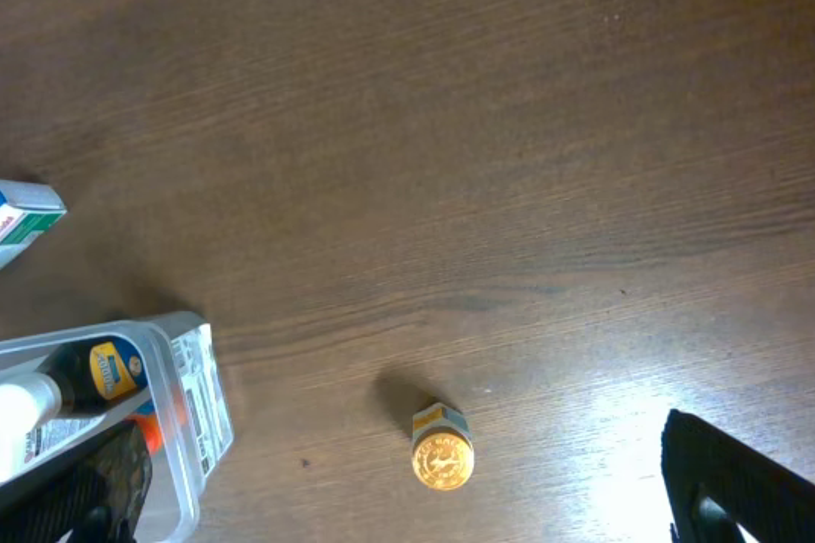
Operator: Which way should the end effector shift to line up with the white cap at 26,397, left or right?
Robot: Left.
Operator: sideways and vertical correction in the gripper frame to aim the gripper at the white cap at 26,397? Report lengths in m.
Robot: 0.189 m to the left; 0.097 m down.
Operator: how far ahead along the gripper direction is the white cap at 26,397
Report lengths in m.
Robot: 0.131 m.
